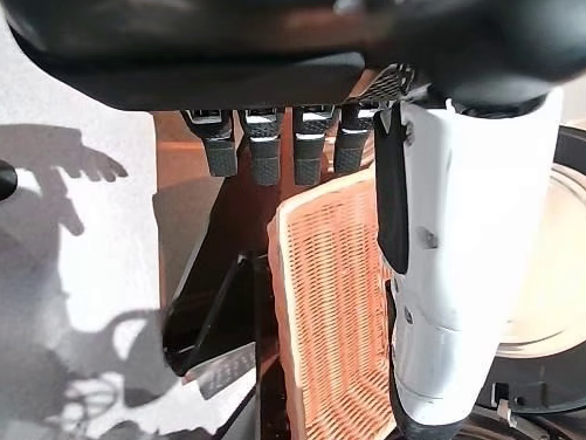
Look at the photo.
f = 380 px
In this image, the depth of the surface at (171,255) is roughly 704 mm.
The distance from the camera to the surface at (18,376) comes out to 540 mm.
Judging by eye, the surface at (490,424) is 503 mm from the camera.
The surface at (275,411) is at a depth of 464 mm.
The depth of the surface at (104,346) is 628 mm.
